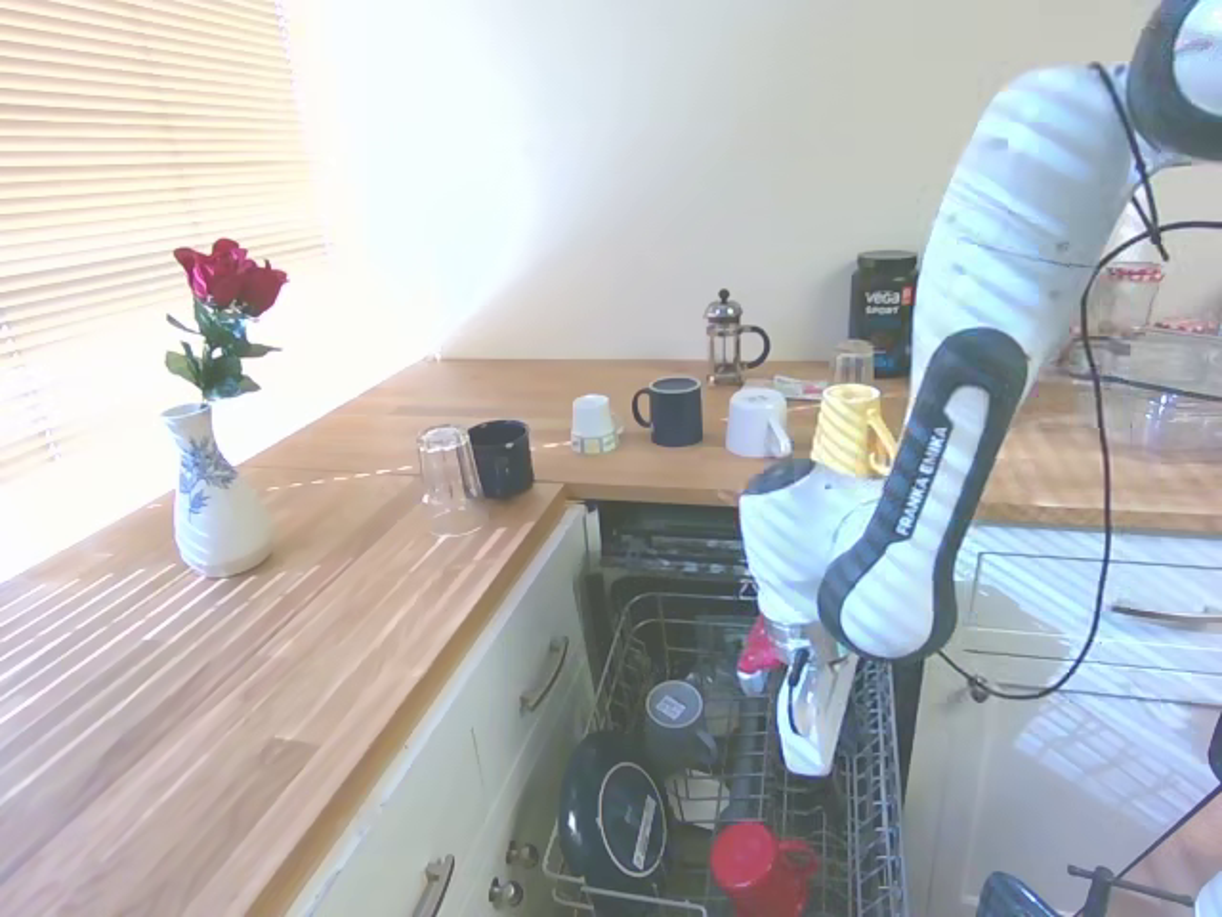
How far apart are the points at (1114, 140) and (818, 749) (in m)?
0.498
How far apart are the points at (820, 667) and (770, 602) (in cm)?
7.3
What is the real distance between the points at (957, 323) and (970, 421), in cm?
6.7
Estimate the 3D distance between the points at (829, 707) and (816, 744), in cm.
4.8
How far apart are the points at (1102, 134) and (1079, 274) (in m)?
0.086
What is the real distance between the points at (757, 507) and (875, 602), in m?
0.142
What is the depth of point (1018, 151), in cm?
47.6
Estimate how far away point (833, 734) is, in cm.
68.9
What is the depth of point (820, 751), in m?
0.652
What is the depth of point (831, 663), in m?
0.702
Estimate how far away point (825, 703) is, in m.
0.687
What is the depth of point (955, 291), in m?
0.518
